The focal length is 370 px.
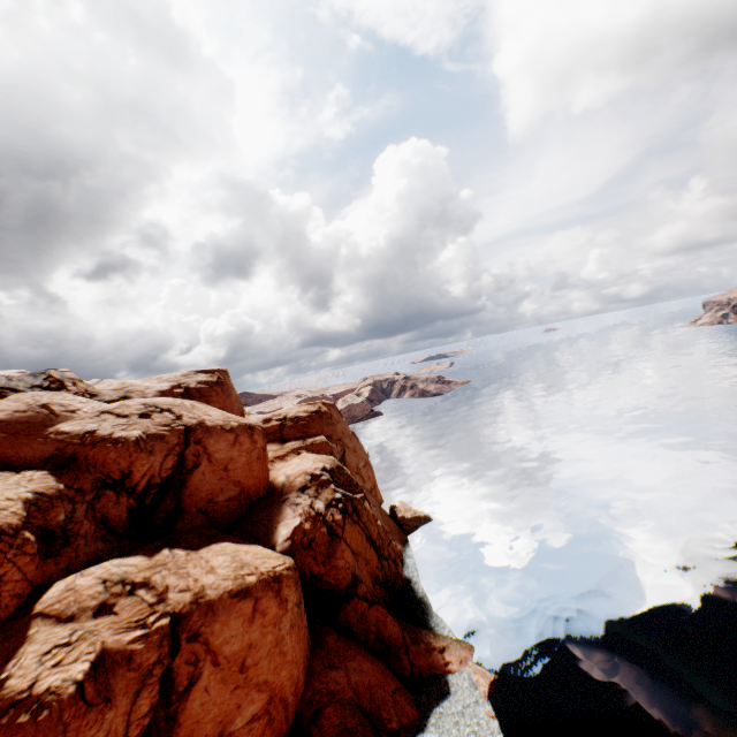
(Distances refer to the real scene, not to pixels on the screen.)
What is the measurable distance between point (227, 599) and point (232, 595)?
31cm

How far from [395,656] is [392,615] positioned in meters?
3.00

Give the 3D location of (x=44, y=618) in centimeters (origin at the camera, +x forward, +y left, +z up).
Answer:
(1838, 1616, -1249)

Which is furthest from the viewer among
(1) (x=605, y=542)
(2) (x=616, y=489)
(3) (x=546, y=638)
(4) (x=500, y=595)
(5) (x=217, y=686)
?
(2) (x=616, y=489)

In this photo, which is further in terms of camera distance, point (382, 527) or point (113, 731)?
point (382, 527)

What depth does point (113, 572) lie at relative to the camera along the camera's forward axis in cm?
2091

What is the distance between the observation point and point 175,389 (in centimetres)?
3919

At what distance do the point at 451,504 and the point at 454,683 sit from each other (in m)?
29.9

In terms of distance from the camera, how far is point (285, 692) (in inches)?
882

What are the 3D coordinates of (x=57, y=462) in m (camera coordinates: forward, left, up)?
(25.98, 21.96, -6.62)

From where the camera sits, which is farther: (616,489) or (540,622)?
(616,489)

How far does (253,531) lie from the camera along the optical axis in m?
32.2

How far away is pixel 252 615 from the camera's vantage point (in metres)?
22.5

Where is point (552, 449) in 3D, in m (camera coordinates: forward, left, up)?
(69.50, -34.64, -15.31)

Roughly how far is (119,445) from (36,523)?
6735 mm

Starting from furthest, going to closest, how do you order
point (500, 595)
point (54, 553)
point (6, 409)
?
point (500, 595)
point (6, 409)
point (54, 553)

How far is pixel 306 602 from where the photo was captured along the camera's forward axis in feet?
98.1

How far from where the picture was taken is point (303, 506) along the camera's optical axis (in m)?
33.0

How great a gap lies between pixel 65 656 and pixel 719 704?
1477 inches

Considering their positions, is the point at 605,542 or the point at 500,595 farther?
the point at 605,542

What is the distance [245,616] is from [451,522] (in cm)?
3605

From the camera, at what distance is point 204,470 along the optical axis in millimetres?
32656

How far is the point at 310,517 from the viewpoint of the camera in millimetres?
32250
